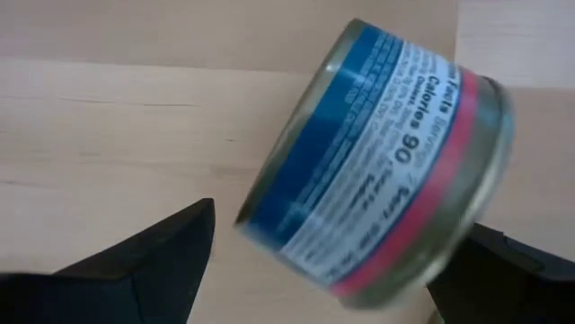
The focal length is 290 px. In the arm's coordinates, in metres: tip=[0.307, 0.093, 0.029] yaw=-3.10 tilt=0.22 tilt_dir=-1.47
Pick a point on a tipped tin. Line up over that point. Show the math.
Tipped tin: at (377, 171)
Going straight down, the gripper lands at: (314, 211)
Offset right in the picture ≈ 0.010 m
Offset up in the picture ≈ 0.023 m
Picture right, in the arm's axes = (cos(yaw), sin(yaw)) = (cos(-3.10), sin(-3.10)) = (-0.999, -0.042)
Picture up, in the arm's axes = (-sin(yaw), cos(yaw)) = (0.042, -0.999)
Move = offset right × picture right + offset up × picture up = 0.010 × (-0.999, -0.042) + 0.023 × (0.042, -0.999) = (-0.009, -0.023) m
Goal = tip + move = (0.307, 0.093) + (-0.009, -0.023) = (0.298, 0.070) m
Distance to move = √((-0.009)² + (-0.023)²) = 0.025 m
Lined up to begin with (within 0.02 m)? 0.025 ≥ 0.02, so no
